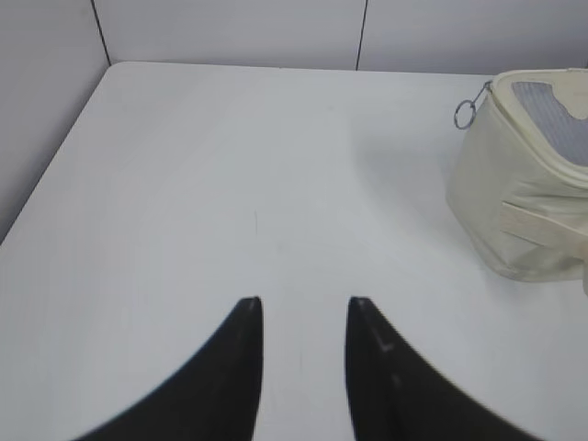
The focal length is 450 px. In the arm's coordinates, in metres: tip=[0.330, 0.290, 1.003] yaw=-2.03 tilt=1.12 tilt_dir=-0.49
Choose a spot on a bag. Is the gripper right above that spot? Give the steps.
Bag: at (514, 203)
Where the gripper would land: below the picture
Offset right in the picture ≈ 0.188 m
Offset up in the picture ≈ 0.204 m
Picture right, in the arm's axes = (cos(yaw), sin(yaw)) = (cos(-2.03), sin(-2.03)) = (-0.443, -0.896)
Picture up, in the arm's axes = (-sin(yaw), cos(yaw)) = (0.896, -0.443)
Move = offset right * picture right + offset up * picture up = 0.188 * (-0.443, -0.896) + 0.204 * (0.896, -0.443) = (0.100, -0.259) m
New position = tip + move = (0.330, 0.290) + (0.100, -0.259) = (0.430, 0.031) m
Length of the move = sqrt(0.100^2 + (-0.259)^2) = 0.278 m
Lined up (within 0.02 m)? 0.278 >= 0.02, so no
